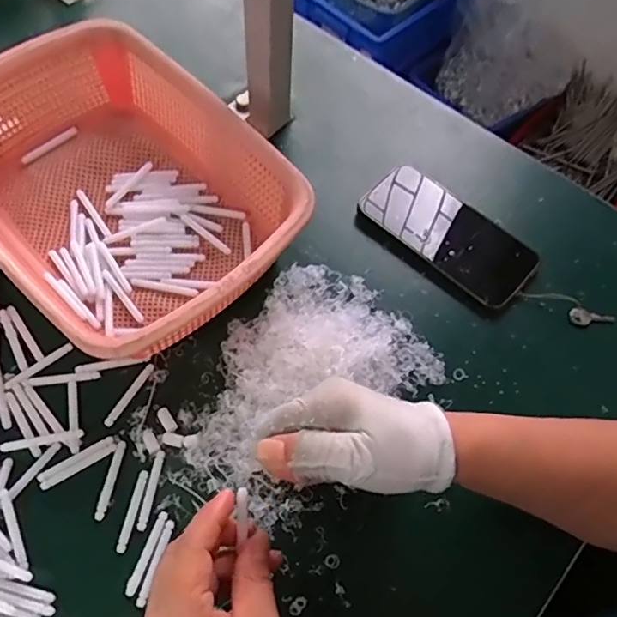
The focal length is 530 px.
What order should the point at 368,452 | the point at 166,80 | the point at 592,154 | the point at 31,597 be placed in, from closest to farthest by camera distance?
1. the point at 368,452
2. the point at 31,597
3. the point at 166,80
4. the point at 592,154

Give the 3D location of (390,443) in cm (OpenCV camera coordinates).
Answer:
(4.5, 7.5, 28.7)

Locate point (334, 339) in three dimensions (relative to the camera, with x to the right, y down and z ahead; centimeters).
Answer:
(2.0, 2.6, 41.6)

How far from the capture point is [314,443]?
0.280 metres

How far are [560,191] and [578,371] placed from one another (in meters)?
0.180

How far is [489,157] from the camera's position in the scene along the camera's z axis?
1.747ft

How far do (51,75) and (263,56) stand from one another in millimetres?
194

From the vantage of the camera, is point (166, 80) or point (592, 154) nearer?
point (166, 80)

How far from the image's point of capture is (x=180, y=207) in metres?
0.497

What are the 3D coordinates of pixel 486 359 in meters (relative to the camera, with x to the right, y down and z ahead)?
(0.147, 0.044, 0.445)

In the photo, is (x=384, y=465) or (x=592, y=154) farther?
(x=592, y=154)

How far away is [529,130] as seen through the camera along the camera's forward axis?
1321 millimetres

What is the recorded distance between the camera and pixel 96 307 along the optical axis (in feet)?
1.442

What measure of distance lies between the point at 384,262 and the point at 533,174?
0.563ft

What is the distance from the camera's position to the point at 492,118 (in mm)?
1338

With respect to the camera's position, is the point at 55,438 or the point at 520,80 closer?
the point at 55,438

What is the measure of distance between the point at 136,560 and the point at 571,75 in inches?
54.16

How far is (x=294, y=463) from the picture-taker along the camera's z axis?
279 millimetres

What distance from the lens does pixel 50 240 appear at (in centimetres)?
47.7

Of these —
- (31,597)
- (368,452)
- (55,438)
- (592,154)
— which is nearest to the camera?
(368,452)

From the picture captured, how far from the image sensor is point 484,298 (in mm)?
465

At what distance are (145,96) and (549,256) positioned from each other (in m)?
0.397

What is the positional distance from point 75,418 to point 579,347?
415 mm
